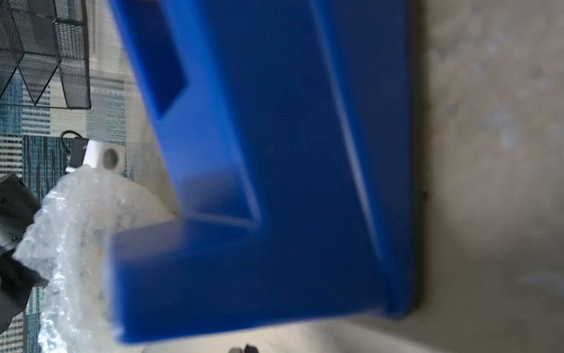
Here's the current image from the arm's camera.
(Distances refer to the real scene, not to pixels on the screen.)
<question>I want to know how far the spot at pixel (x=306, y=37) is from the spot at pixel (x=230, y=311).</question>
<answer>About 5 centimetres.</answer>
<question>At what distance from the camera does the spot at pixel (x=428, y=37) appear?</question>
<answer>About 7 centimetres.</answer>
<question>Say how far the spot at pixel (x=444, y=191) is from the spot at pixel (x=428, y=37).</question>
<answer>About 3 centimetres.</answer>
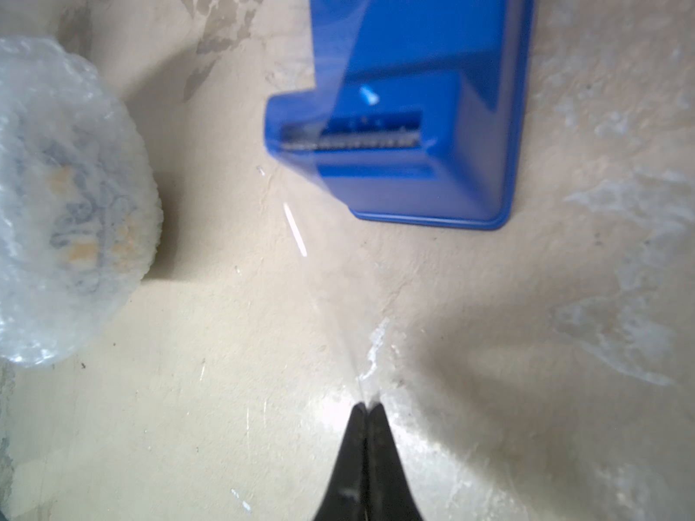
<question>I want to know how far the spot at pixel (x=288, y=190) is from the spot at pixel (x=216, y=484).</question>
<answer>About 16 centimetres.</answer>
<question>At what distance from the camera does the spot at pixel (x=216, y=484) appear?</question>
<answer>About 17 centimetres.</answer>
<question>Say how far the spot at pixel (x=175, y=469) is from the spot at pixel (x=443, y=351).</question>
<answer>About 19 centimetres.</answer>
